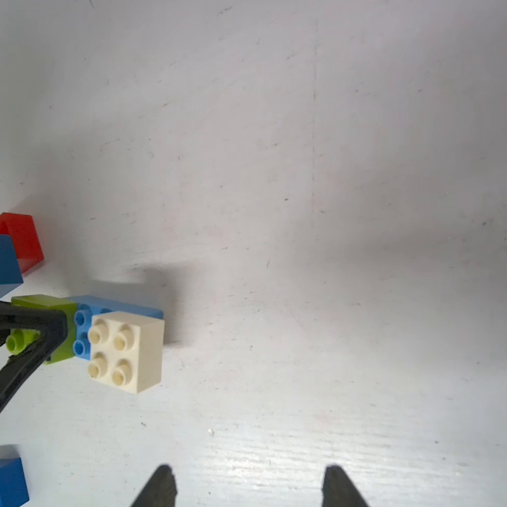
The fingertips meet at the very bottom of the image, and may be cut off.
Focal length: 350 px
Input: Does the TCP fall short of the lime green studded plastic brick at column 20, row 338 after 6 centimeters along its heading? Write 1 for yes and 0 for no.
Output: 1
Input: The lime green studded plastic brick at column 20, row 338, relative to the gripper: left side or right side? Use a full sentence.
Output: To bring the tool in line with the lime green studded plastic brick at column 20, row 338, nudge it left.
